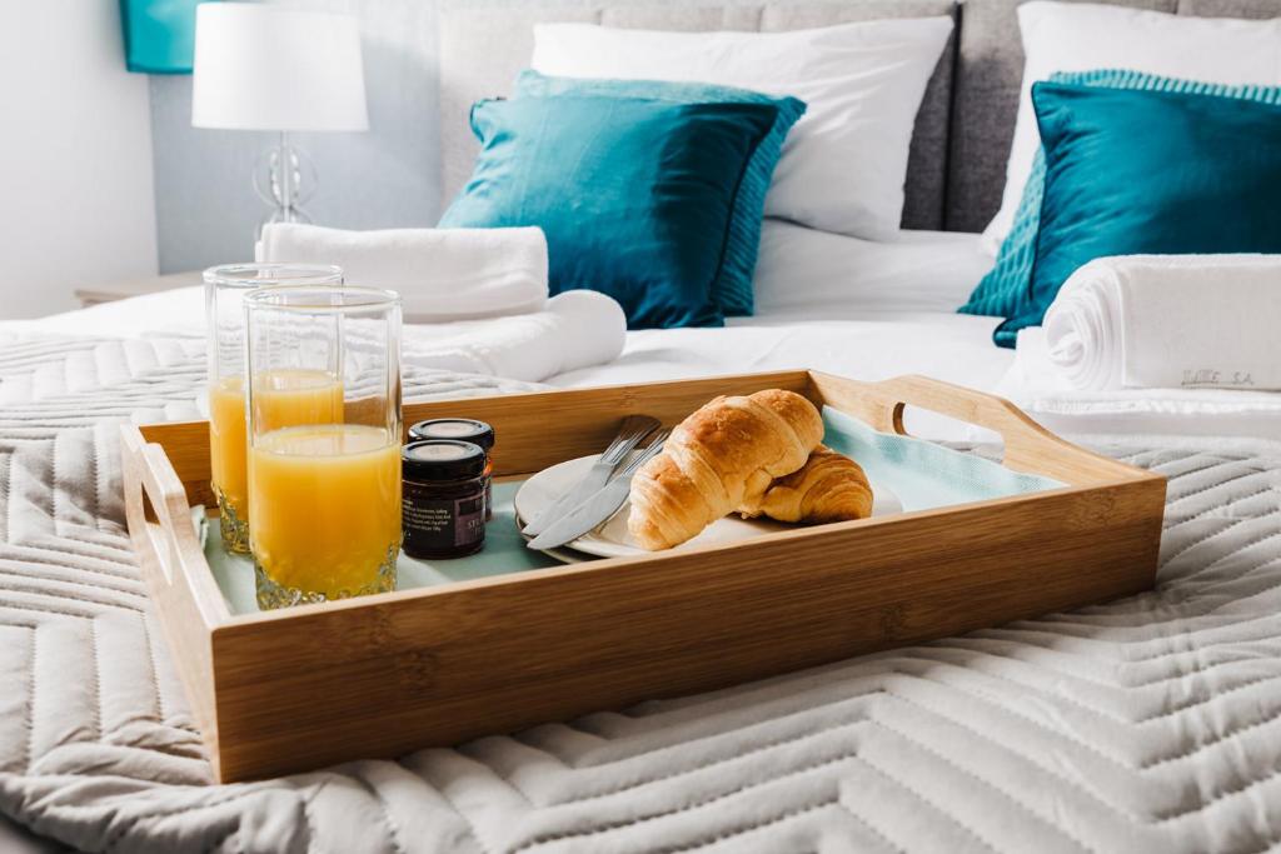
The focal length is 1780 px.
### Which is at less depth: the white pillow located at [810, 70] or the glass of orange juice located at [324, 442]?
The glass of orange juice is closer.

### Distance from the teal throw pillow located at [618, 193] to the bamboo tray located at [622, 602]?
111.4cm or so.

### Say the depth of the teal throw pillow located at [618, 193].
I'd say 188.0cm.

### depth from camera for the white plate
97.8cm from the camera.

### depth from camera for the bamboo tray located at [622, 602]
81.6cm.

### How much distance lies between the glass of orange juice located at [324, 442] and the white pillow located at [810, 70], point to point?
137.8cm

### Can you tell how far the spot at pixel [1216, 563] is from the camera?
I'd estimate 96.2cm.

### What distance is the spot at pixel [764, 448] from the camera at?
Roughly 96.0cm.

